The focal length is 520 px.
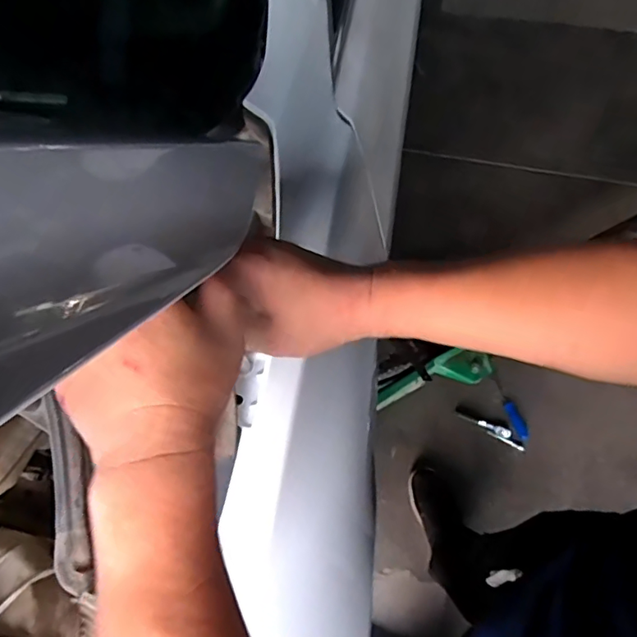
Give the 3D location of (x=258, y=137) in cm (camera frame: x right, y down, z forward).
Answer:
(-6.1, -18.6, 53.7)

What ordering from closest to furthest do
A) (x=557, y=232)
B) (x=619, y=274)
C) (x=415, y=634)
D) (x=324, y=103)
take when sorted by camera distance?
(x=619, y=274)
(x=324, y=103)
(x=415, y=634)
(x=557, y=232)

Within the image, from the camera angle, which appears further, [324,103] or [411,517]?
[411,517]

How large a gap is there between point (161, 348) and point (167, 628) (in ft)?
0.42

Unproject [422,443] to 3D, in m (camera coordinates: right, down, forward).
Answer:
(0.284, 0.342, 1.424)

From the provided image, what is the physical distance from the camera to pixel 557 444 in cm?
139.9

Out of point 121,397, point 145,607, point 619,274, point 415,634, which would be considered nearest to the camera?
point 145,607

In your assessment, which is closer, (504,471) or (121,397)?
(121,397)

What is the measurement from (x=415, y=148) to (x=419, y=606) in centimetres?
154.8

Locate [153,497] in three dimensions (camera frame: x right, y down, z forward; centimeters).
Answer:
(-7.6, 8.3, 24.2)

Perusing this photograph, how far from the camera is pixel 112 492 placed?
0.807 feet

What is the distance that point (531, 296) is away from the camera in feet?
1.12

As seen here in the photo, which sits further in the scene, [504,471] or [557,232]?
[557,232]

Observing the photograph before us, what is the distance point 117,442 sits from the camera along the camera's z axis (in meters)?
0.26

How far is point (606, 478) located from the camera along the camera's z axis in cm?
137.7

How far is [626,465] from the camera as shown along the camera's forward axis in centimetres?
137.0

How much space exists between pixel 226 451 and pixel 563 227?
1648mm

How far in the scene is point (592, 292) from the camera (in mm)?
332

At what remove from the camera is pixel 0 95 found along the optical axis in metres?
0.54

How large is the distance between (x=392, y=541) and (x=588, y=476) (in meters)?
0.56

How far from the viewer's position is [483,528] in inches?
52.67

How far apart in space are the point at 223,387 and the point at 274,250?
12.0 centimetres

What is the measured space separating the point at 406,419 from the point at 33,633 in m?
1.14
